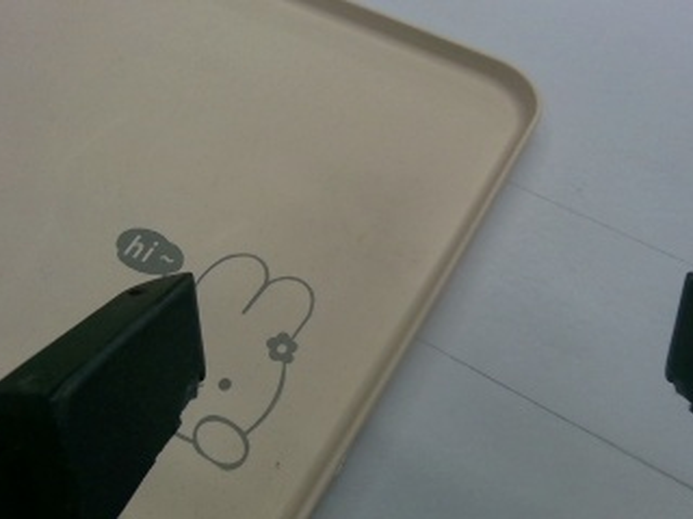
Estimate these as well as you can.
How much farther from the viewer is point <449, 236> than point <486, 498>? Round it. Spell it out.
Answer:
five centimetres
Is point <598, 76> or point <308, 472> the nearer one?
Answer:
point <308, 472>
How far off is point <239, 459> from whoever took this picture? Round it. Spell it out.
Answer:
seventeen centimetres
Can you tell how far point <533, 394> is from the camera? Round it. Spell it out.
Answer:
seventeen centimetres
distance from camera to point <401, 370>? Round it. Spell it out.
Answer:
eighteen centimetres
